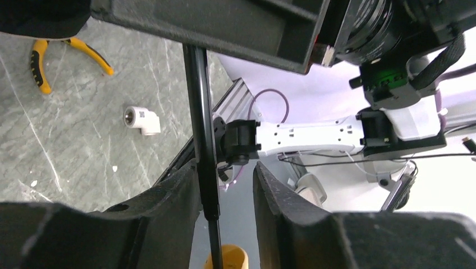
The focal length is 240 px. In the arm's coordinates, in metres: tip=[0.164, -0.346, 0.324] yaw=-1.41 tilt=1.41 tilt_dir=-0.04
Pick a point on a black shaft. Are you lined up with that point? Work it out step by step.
Black shaft: at (193, 53)
Where the gripper would land if it went straight down: (53, 205)
Error right in the image ~ -0.061 m (as if seen from straight overhead; perspective puts the point's pixel right of the landing spot)
Error up in the image ~ 0.023 m
Image right, in the arm's axes = (cos(yaw), sin(yaw)) = (cos(-1.41), sin(-1.41)) = (0.160, -0.987)
Image up, in the arm's axes = (-sin(yaw), cos(yaw)) = (0.987, 0.160)
Move = error right * image right + error up * image up = -0.061 * (0.160, -0.987) + 0.023 * (0.987, 0.160) = (0.013, 0.064) m
New position = tip + move = (0.164, -0.346) + (0.013, 0.064) = (0.177, -0.282) m
Length of the move = sqrt(0.013**2 + 0.064**2) = 0.065 m
Lined up (within 0.02 m)? 0.065 >= 0.02, so no
